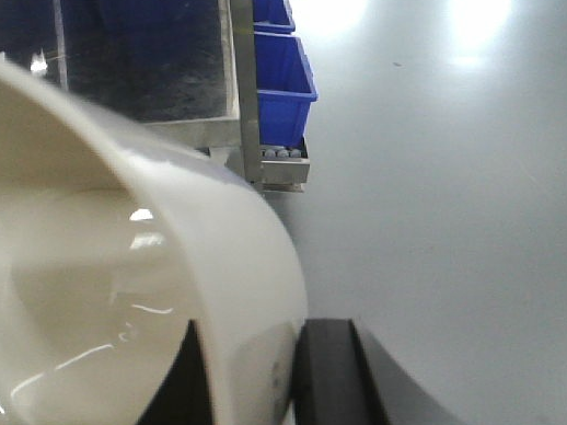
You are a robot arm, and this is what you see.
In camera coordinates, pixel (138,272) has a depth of 7 inches.
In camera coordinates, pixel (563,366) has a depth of 46 inches.
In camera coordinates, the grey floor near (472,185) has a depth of 62 inches.
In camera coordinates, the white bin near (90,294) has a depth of 7 inches.
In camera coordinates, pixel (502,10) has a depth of 95 inches.
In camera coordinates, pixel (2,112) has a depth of 5 inches.
